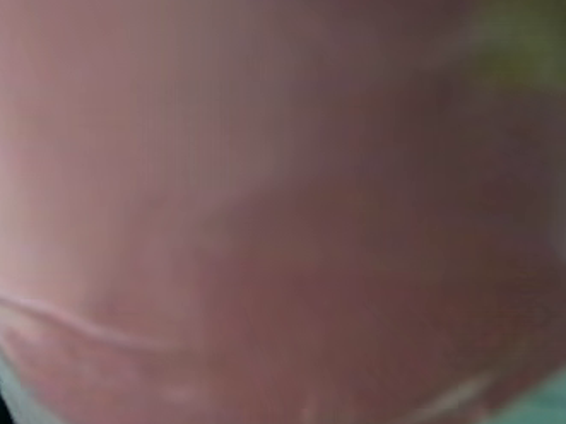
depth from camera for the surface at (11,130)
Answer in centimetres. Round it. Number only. 6
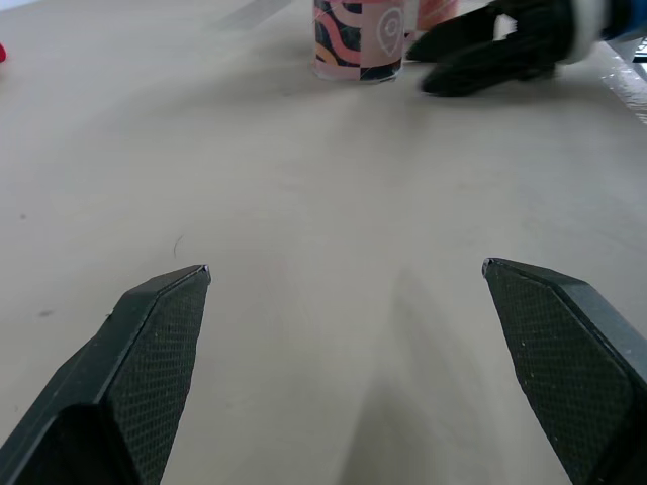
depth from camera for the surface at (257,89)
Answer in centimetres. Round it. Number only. 30
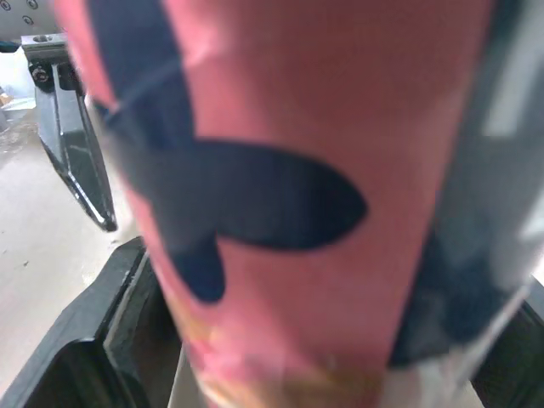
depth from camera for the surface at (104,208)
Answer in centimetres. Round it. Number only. 10
